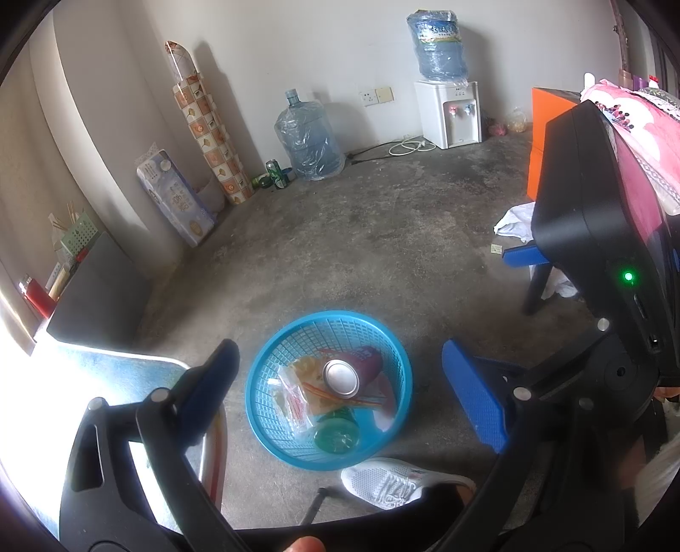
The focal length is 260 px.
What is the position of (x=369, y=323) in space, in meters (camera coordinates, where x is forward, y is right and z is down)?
(0.374, 0.040, 0.077)

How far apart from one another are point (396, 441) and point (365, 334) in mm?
232

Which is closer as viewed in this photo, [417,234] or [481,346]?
[481,346]

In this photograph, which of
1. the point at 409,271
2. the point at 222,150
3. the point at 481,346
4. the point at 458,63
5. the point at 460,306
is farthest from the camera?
the point at 222,150

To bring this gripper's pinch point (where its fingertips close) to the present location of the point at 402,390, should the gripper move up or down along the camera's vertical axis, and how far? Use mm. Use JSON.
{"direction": "down", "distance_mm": 117}

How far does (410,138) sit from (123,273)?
5.233 feet

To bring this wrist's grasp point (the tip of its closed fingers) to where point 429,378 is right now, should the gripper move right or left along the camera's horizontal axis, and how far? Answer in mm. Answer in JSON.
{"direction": "right", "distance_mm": 180}

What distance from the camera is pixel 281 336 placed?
400 millimetres

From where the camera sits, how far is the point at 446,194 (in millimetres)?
873

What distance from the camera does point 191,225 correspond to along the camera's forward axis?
1076mm

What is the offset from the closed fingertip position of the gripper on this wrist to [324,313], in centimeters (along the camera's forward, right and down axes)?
(27.7, -2.7, 3.3)

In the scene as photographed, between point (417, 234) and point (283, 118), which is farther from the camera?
point (283, 118)

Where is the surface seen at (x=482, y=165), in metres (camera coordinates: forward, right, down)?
(0.956, 0.617, -0.459)

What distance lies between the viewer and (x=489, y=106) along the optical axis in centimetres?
114.1

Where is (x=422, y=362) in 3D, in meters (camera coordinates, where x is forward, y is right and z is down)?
(0.505, 0.169, 0.194)

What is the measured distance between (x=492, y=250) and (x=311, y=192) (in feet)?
2.633

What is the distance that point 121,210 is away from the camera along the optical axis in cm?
84.8

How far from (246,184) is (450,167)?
40.49 inches

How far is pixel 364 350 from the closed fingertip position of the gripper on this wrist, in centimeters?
27.0

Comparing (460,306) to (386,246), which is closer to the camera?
(460,306)

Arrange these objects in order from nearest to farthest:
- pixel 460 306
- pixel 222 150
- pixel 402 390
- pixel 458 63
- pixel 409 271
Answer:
pixel 402 390, pixel 460 306, pixel 409 271, pixel 458 63, pixel 222 150

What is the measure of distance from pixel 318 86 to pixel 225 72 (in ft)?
1.665

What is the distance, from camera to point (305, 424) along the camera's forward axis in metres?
0.313

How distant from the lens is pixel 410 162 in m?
1.110

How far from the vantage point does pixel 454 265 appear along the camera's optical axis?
25.64 inches

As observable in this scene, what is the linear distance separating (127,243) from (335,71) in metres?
1.344

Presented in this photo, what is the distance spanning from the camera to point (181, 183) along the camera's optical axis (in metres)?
1.008
